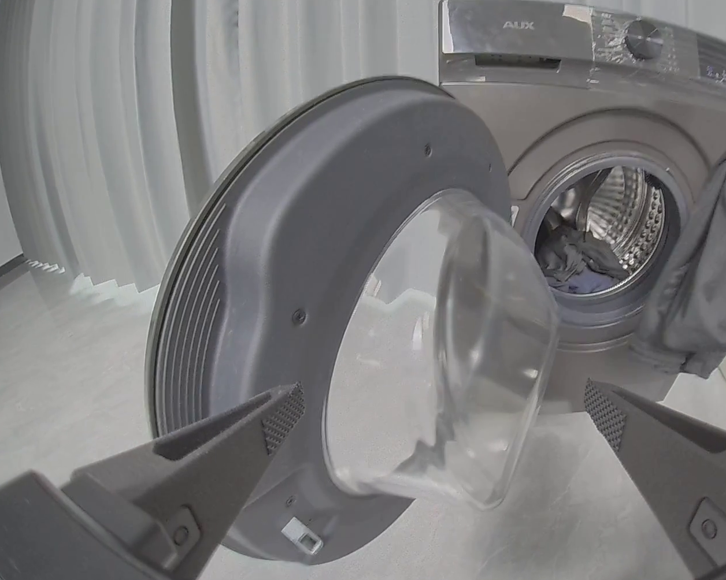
Prompt: How far is the point at (262, 410) from where the picture was taken? I need it in cm. Roughly is fine.
Response: ~9 cm

Prompt: How far is the point at (239, 29) beyond the point at (243, 204) as seen from the camera? I need it in cm. Roughly is fine.
Response: ~62 cm

Prompt: What's the depth to the point at (340, 408)? I need it in cm. Roughly is fine.
Response: ~18 cm

Prompt: Which has the larger distance to the camera, the point at (619, 119) or the point at (382, 235)?
Response: the point at (619, 119)

Prompt: Estimate the distance from the camera to the point at (544, 474). I need it in cm. Roughly is fine.
Response: ~53 cm

